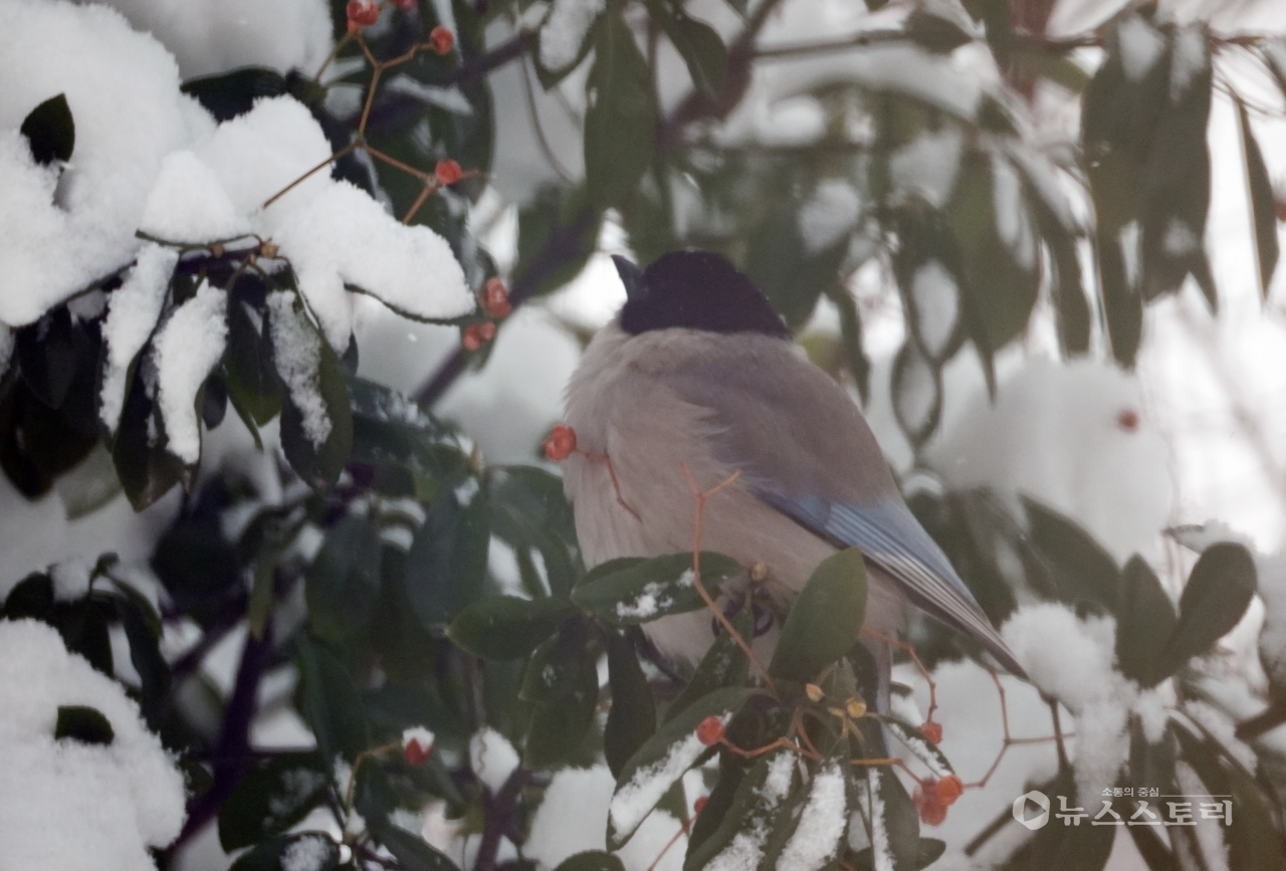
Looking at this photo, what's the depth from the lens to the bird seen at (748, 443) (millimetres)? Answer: Around 441 mm.
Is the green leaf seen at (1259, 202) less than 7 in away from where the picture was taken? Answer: No
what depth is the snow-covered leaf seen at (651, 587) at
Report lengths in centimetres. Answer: That's 37.0 cm.
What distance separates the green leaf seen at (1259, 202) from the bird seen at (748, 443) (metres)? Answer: The distance is about 0.145 m.
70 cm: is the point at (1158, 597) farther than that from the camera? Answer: No
